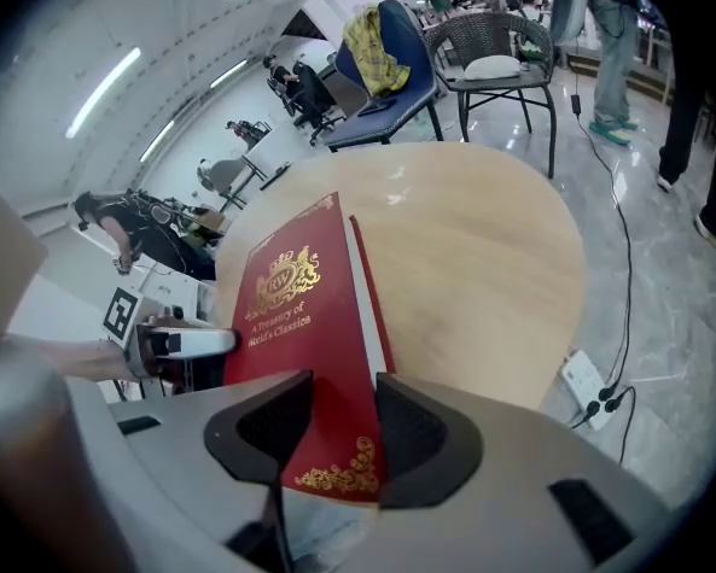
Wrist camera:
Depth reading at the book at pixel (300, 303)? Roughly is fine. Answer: approximately 14 cm
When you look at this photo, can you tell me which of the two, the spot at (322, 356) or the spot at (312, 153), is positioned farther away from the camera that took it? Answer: the spot at (312, 153)
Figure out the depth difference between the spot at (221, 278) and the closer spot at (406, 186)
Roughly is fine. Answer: approximately 24 cm
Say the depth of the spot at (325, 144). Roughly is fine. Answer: approximately 65 cm
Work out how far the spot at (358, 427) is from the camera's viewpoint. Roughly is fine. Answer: approximately 10 cm
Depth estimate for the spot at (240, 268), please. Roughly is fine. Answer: approximately 41 cm
